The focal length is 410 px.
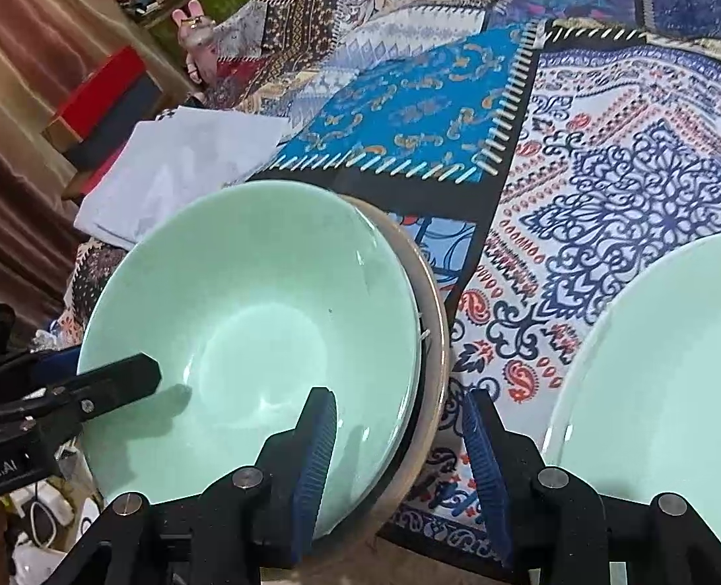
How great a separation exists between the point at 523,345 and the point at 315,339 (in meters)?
0.09

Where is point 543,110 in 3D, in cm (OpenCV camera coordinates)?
(11.1, -11.5, 21.8)

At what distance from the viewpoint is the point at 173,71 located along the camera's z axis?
1349mm

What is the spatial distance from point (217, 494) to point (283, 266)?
11.4 cm

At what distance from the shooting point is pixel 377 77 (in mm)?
299

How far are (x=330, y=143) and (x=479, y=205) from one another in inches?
4.83

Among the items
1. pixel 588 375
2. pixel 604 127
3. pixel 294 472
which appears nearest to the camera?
pixel 294 472

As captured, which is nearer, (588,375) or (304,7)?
(588,375)

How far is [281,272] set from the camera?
0.18 meters

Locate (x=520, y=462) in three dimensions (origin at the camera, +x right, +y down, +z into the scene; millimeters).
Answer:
(35, 38, 81)

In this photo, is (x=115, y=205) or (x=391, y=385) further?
(x=115, y=205)

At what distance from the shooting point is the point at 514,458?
3.25 inches

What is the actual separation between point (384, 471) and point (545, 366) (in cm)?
7.8

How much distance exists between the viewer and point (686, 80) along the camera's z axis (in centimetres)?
17.4

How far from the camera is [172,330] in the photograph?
0.589ft

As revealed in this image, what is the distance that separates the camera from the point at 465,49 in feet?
0.91

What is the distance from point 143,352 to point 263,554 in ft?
0.45

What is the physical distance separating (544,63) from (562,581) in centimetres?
30.4

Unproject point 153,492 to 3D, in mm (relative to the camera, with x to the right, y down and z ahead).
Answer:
(-85, 79, 135)

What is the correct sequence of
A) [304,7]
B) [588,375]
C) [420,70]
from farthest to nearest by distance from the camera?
[304,7], [420,70], [588,375]

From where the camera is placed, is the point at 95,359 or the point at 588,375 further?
the point at 95,359

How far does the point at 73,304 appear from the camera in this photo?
0.56 metres

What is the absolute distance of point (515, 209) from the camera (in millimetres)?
189
